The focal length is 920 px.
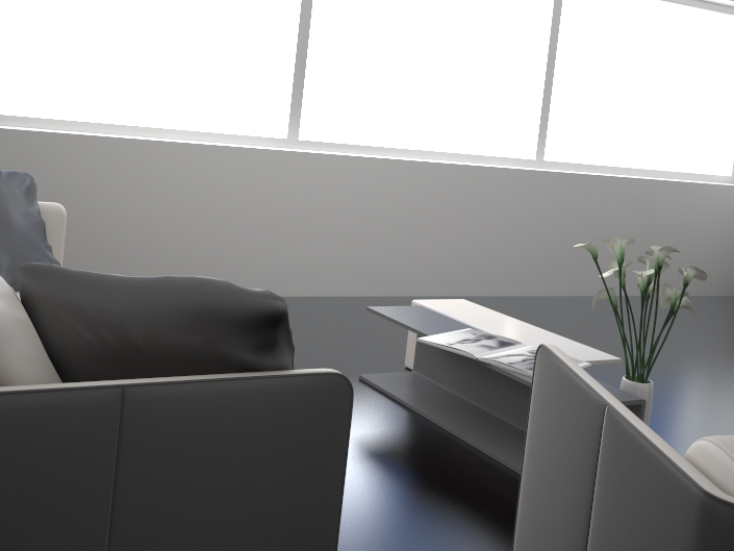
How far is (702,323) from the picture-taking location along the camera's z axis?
20.4 ft

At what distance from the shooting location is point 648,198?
685cm

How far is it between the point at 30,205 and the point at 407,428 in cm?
165

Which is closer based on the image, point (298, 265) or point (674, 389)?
point (674, 389)

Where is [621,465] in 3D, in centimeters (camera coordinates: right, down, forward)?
(45, 33, 171)

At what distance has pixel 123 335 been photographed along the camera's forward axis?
1.72 m

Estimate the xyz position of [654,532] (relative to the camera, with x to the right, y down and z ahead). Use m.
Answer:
(0.46, 0.40, 1.56)

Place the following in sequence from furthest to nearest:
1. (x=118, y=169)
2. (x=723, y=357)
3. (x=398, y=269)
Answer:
(x=398, y=269) → (x=723, y=357) → (x=118, y=169)

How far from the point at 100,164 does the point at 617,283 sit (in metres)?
3.90

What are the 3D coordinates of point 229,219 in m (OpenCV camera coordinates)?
(-0.79, -0.32, 5.23)

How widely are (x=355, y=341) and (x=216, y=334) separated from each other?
3.02 meters

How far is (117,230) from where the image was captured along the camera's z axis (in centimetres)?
491

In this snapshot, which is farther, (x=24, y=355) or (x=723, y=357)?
(x=723, y=357)

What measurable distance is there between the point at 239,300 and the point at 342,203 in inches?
156

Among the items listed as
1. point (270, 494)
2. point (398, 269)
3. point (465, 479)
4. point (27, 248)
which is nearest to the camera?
point (270, 494)

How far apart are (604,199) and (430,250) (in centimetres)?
149

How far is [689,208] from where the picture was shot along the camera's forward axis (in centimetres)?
708

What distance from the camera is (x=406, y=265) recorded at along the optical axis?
5.90 meters

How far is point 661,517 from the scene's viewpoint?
1.54 metres

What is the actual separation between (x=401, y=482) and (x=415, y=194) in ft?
9.99

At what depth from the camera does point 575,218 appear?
6.53 meters

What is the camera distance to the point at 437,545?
2.64 metres

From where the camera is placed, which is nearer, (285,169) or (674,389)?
(674,389)
